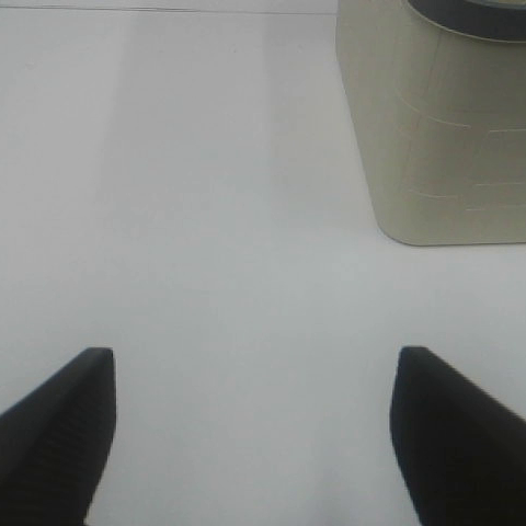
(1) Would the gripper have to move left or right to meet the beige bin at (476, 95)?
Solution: Hmm, right.
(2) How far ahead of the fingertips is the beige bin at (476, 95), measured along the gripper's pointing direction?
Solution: The beige bin at (476, 95): 23.2 cm.
